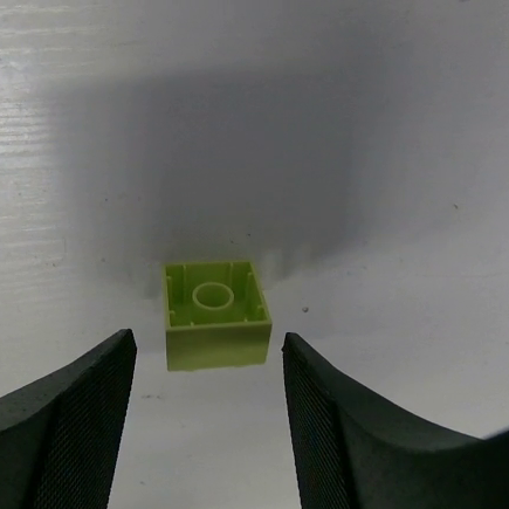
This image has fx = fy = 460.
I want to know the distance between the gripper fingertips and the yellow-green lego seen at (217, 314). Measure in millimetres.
15
